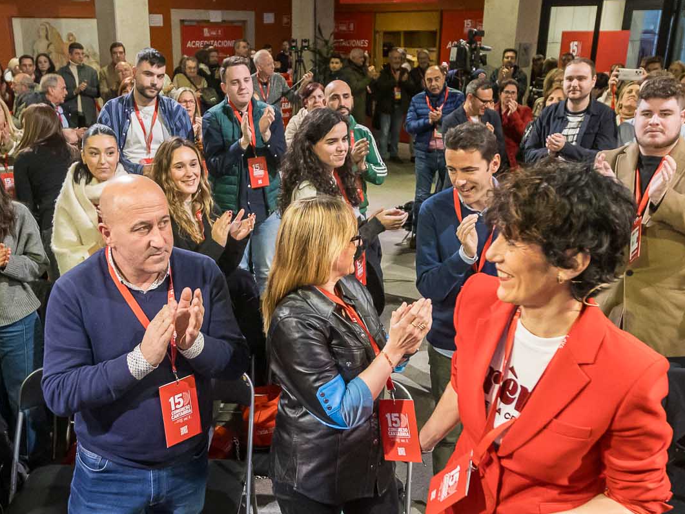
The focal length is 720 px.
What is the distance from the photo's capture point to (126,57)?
1088cm

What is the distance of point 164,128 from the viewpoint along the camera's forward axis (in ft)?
17.1

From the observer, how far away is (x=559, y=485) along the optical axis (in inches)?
60.9

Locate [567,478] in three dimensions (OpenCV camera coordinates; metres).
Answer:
(0.48, 0.48, 1.53)

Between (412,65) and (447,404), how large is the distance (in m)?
11.5

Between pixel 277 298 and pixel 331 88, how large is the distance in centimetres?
413

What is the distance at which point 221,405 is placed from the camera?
11.4 ft

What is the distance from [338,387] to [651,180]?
1881 mm

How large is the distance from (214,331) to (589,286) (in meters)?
1.15

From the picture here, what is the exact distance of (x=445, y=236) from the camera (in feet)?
9.62

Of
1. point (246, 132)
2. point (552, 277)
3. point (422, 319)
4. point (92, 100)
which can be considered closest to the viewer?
point (552, 277)

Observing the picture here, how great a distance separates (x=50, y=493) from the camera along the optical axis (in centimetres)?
256

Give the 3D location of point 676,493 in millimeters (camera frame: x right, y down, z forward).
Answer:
(1274, 908, 2746)

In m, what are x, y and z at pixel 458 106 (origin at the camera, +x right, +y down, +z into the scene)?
(1.15, -1.50, 7.51)

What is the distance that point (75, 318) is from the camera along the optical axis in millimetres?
1991

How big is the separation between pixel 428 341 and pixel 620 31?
11527mm

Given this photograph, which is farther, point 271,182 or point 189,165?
point 271,182

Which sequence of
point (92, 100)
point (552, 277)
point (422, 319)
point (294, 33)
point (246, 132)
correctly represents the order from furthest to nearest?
point (294, 33) > point (92, 100) > point (246, 132) > point (422, 319) > point (552, 277)

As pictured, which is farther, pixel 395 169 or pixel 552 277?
pixel 395 169

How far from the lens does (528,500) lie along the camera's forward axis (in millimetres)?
1557

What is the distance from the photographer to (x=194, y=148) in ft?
11.7

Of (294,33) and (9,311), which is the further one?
(294,33)

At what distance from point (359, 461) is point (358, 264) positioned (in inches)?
46.7
